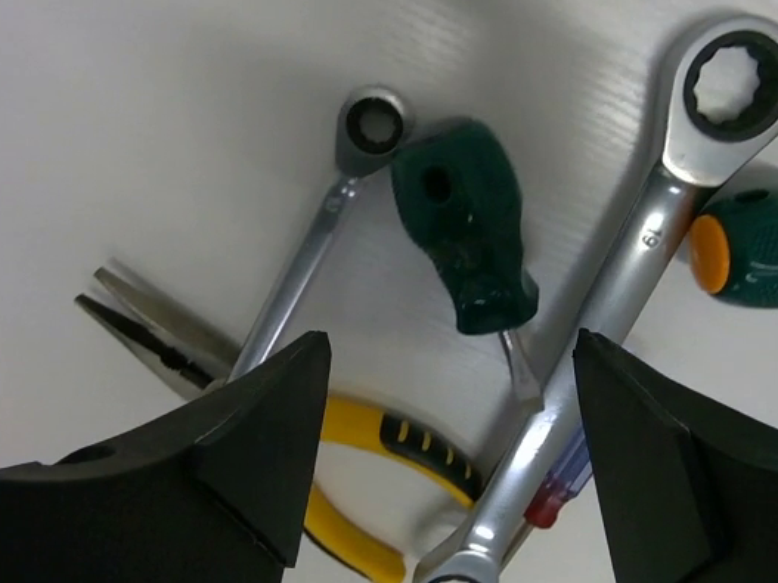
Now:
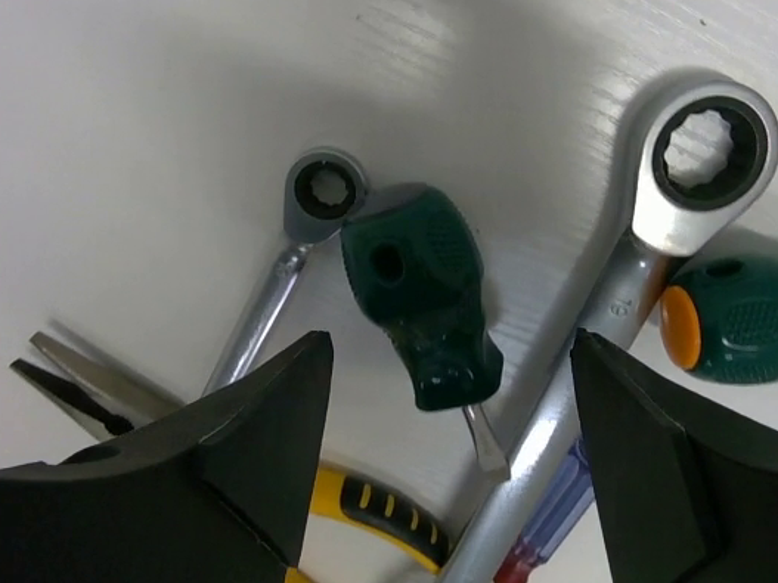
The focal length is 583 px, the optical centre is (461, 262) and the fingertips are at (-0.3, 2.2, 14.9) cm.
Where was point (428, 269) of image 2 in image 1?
[473, 193]
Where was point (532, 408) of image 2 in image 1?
[565, 339]
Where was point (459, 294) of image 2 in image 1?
[501, 220]
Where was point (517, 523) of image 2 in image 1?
[549, 455]
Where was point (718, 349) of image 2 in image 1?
[746, 271]
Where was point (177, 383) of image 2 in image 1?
[227, 319]
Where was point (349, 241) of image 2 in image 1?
[399, 167]
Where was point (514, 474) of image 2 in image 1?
[547, 406]
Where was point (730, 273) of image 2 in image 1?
[757, 199]
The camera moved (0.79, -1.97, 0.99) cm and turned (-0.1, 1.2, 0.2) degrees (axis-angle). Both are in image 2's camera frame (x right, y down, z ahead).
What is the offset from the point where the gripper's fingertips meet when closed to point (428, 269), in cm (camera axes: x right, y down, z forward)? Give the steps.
Same point in image 1: (473, 193)
Lens distortion: small
With the camera's turn undone = (473, 193) rotated by (0.1, -1.2, -0.2) degrees = (461, 192)
Shift in y = 192 - 269 = -77 px
Pixels from centre = 192 - 262 = -70 px
Depth = (focal length · move down - pixels from centre · move ahead) / shift = (583 · (-1.97) - (-70) · 0.99) / (-77) = (-1148.51 - (-69.3)) / (-77) = -1079.21 / (-77) = 14.0 cm
Right of the camera = (x - centre x) · depth / focal length = (428 - 461) · 14.0 / 583 = -0.8 cm
Down from the camera = (y - centre y) · depth / focal length = (269 - 262) · 14.0 / 583 = 0.2 cm
From the fingertips = (right, down, depth) - fingertips = (-0.8, 0.2, 14.0) - (-0.3, 2.2, 14.9) = (-0.5, -2.0, -0.9) cm
If I closed now, would that point be between the fingertips? no
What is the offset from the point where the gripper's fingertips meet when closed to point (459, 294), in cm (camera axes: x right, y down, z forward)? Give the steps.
Same point in image 1: (501, 220)
Lens distortion: small
With the camera's turn undone = (501, 220) rotated by (0.1, -1.2, -0.2) degrees = (489, 219)
Shift in y = 219 - 294 = -75 px
Pixels from centre = 219 - 262 = -43 px
Depth = (focal length · move down - pixels from centre · move ahead) / shift = (583 · (-1.97) - (-43) · 0.99) / (-75) = (-1148.51 - (-42.57)) / (-75) = -1105.94 / (-75) = 14.7 cm
Right of the camera = (x - centre x) · depth / focal length = (459 - 461) · 14.7 / 583 = -0.1 cm
Down from the camera = (y - centre y) · depth / focal length = (294 - 262) · 14.7 / 583 = 0.8 cm
From the fingertips = (right, down, depth) - fingertips = (-0.1, 0.8, 14.7) - (-0.3, 2.2, 14.9) = (0.2, -1.4, -0.2) cm
If I closed now, would that point be between the fingertips? maybe
